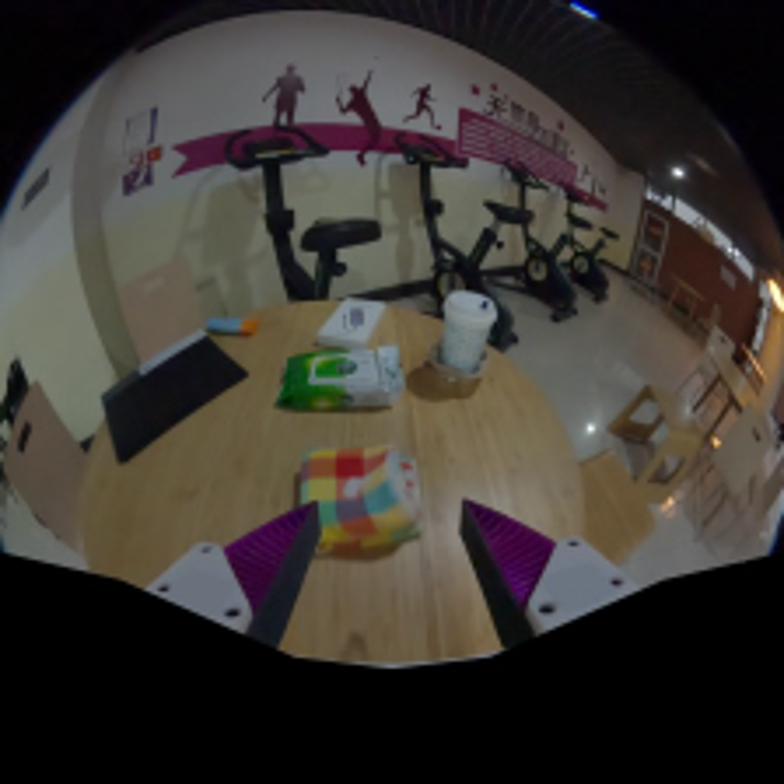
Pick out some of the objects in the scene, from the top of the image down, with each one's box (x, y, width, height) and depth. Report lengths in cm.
- black exercise bike: [224, 126, 158, 175]; 101.0 cm
- black exercise bike: [396, 133, 136, 217]; 191.4 cm
- black exercise bike: [504, 161, 74, 161]; 268.1 cm
- black exercise bike: [560, 186, 60, 115]; 333.5 cm
- wooden chair: [119, 259, 84, 105]; 101.2 cm
- white paper cup: [441, 290, 56, 84]; 46.5 cm
- white box: [318, 298, 67, 52]; 63.8 cm
- orange and blue object: [206, 318, 53, 18]; 65.2 cm
- black folder: [102, 336, 146, 126]; 44.2 cm
- green wet wipes pack: [276, 346, 126, 64]; 49.8 cm
- colorful checkered cloth: [301, 448, 119, 105]; 32.6 cm

